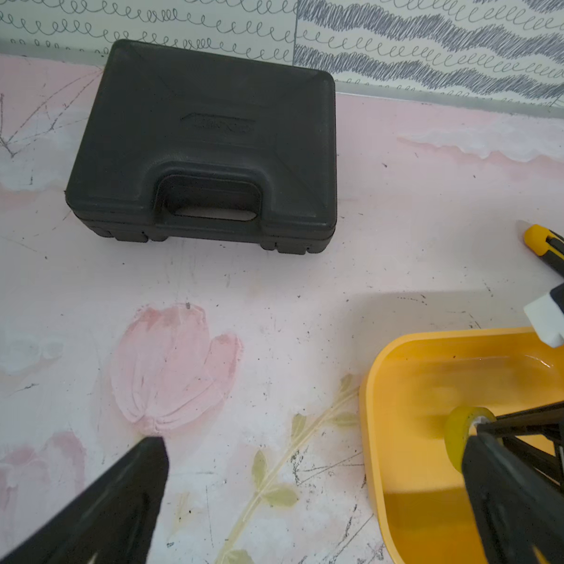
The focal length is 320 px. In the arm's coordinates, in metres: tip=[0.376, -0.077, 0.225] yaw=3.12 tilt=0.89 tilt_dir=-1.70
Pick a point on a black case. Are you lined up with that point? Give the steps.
Black case: at (210, 130)
Going straight down, the gripper lands at: (286, 434)
Error right in the image ≈ -0.083 m
Error up in the image ≈ 0.245 m
Image right, in the arm's axes = (cos(yaw), sin(yaw)) = (cos(3.12), sin(3.12)) = (-1.000, 0.022)
Image up, in the arm's axes = (-sin(yaw), cos(yaw)) = (-0.022, -1.000)
Move = error right · image right + error up · image up = -0.083 · (-1.000, 0.022) + 0.245 · (-0.022, -1.000) = (0.078, -0.247) m
New position = tip + move = (0.376, -0.077) + (0.078, -0.247) = (0.454, -0.324) m
Length of the move = √(0.078² + (-0.247)²) = 0.259 m
Lined up (within 0.02 m)? 0.259 ≥ 0.02, so no
